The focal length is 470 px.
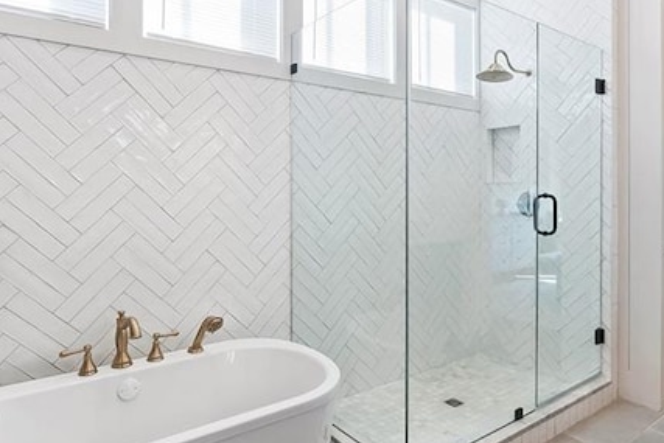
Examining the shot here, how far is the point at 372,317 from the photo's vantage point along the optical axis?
9.04ft

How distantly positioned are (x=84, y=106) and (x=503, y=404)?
2.54 metres

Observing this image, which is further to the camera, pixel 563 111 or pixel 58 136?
pixel 563 111

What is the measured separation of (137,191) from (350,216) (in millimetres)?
1096

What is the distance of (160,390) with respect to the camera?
6.95ft

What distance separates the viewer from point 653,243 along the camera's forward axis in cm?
264

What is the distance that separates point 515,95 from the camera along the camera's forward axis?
2.99m

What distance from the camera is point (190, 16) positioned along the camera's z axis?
2.38 metres

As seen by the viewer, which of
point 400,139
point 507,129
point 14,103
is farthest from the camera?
point 507,129

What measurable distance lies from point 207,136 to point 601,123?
7.67ft

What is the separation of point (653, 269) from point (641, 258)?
0.09m

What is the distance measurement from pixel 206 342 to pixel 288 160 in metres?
1.04

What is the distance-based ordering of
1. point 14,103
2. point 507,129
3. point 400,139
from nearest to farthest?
point 14,103 < point 400,139 < point 507,129

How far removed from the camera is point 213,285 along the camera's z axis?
2.45 metres

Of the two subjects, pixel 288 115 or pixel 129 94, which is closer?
pixel 129 94

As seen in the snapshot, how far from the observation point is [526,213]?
2.84 m

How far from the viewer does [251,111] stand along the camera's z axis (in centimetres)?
253

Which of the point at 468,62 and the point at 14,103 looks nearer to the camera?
the point at 14,103

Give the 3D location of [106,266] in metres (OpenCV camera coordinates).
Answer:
(-0.97, 0.19, 2.17)

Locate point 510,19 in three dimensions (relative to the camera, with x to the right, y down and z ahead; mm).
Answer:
(1175, -1324, 2960)

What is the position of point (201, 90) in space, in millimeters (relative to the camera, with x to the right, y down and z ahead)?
(-636, -648, 2381)

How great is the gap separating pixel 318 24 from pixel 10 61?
1477 mm

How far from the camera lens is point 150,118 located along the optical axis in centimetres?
225
